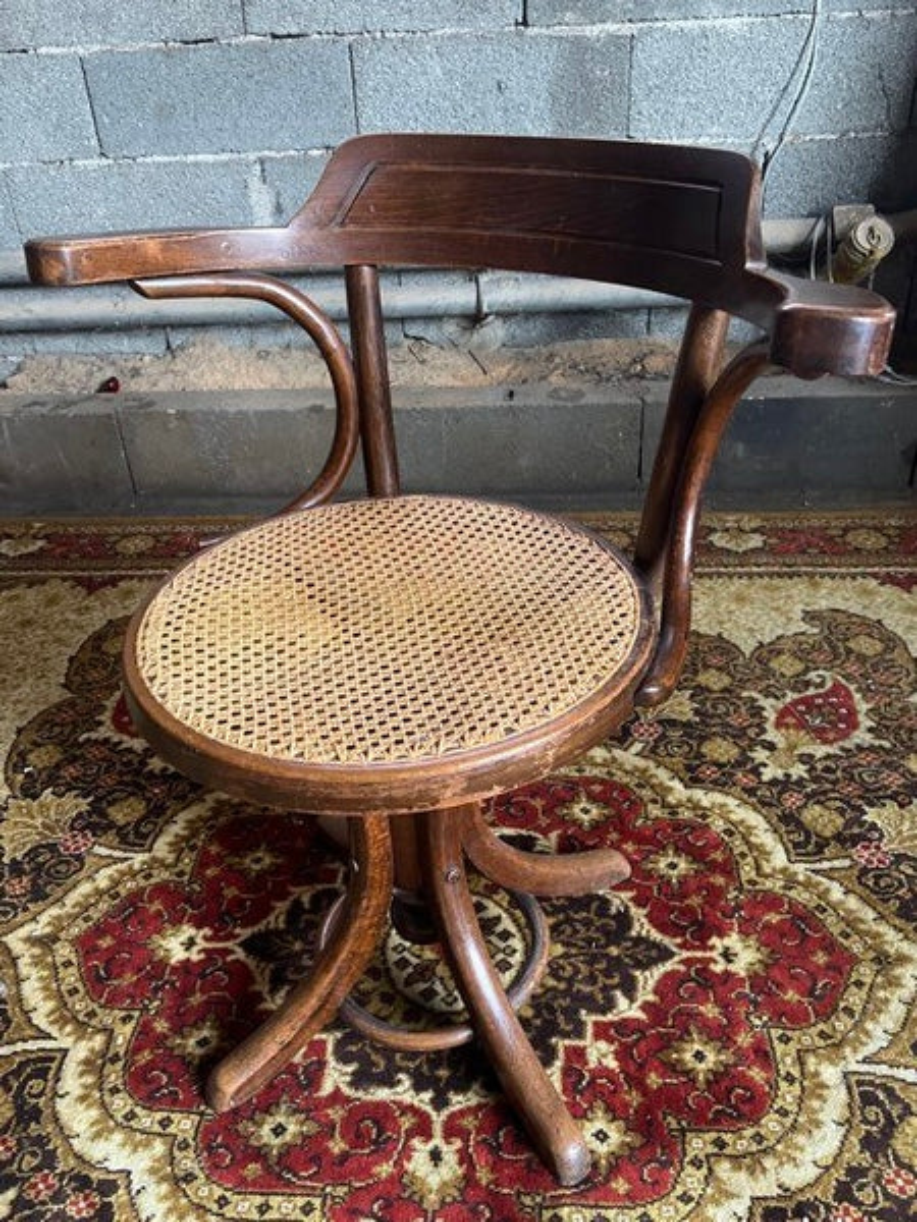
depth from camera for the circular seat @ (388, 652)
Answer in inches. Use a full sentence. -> From where the picture was taken, the circular seat @ (388, 652) is about 46.3 in away.
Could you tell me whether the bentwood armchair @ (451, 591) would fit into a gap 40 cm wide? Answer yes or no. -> No.
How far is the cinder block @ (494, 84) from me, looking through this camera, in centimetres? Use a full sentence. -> The cinder block @ (494, 84) has a depth from the camera of 214.5 cm.
